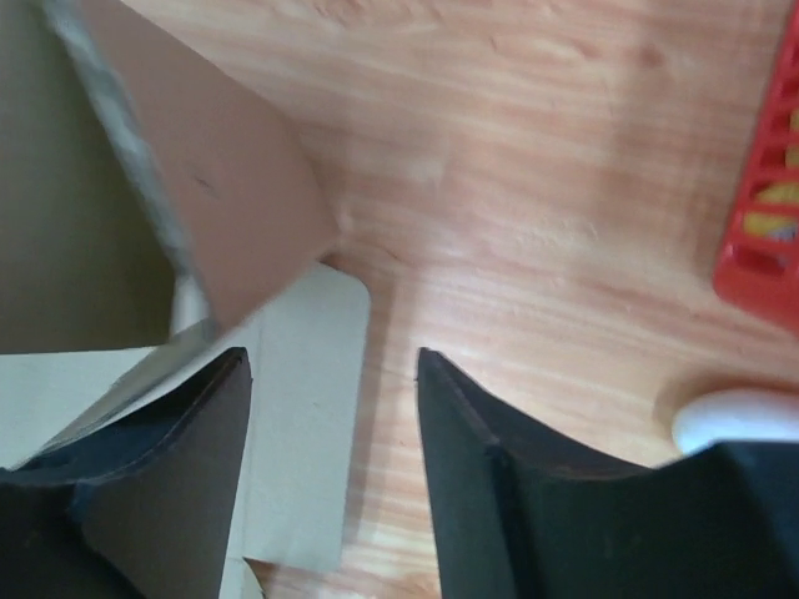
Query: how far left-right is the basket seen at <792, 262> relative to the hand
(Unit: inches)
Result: 7.0 in to the right, approximately.
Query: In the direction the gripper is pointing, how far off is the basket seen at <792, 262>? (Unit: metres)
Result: It's 0.056 m.
